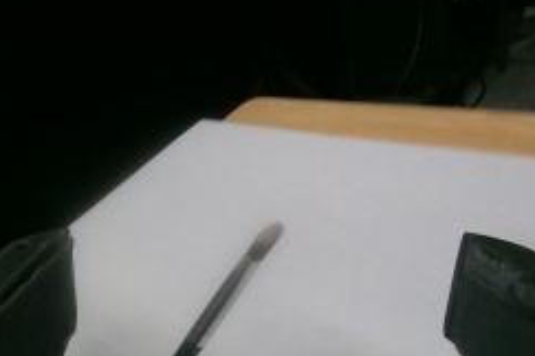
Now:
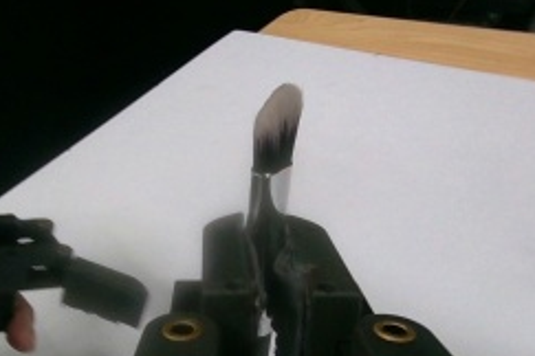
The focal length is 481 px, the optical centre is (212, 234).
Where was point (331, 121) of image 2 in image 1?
[298, 197]
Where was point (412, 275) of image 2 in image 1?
[387, 331]
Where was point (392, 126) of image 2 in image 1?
[353, 197]
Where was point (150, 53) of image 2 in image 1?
[121, 142]
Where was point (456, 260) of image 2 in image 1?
[424, 313]
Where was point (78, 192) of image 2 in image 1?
hidden
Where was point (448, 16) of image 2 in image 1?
[390, 93]
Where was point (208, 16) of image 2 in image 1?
[173, 106]
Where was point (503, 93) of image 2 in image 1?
[444, 162]
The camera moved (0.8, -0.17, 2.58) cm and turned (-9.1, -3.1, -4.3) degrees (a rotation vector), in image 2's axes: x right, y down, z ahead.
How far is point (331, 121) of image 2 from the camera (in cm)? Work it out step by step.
Match in image 1: (298, 197)
Lens distortion: small
With the camera's turn undone = (298, 197) rotated by (9.1, 3.1, 4.3) degrees = (333, 126)
Disparity in y = 126 - 121 = 5 px, too small to triangulate
Depth by eye ≈ 39.6 cm
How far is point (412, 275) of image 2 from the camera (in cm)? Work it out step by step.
Match in image 1: (387, 331)
Lens distortion: small
With the camera's turn undone = (387, 331) rotated by (9.1, 3.1, 4.3) degrees = (408, 268)
Disparity in y = 268 - 275 = -7 px, too small to triangulate
Depth by eye ≈ 27.5 cm
